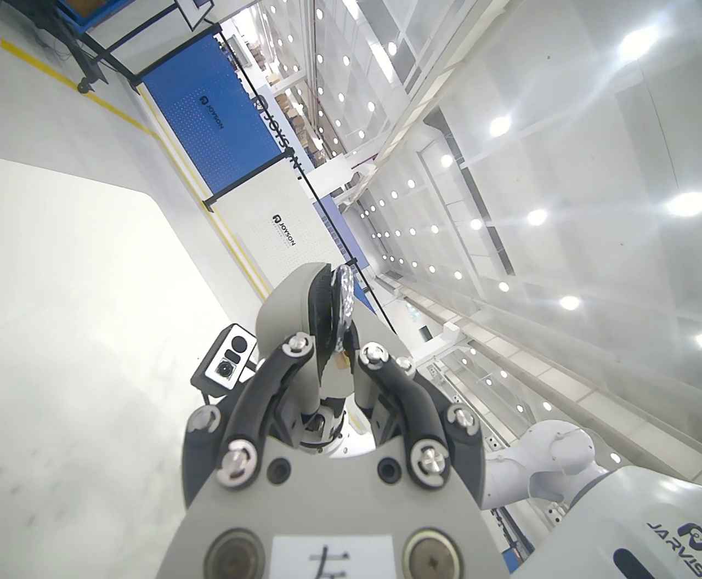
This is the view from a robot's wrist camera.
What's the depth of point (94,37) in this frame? I'd estimate 184.7 centimeters.
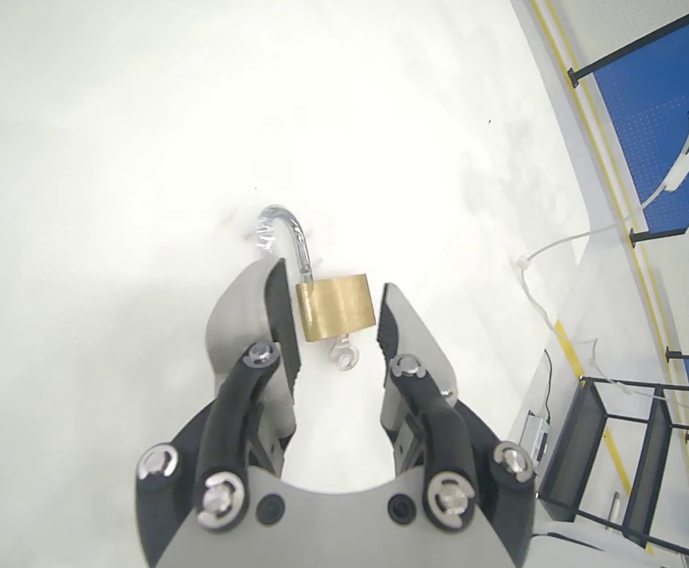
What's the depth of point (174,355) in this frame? I'd estimate 14.2 centimeters.
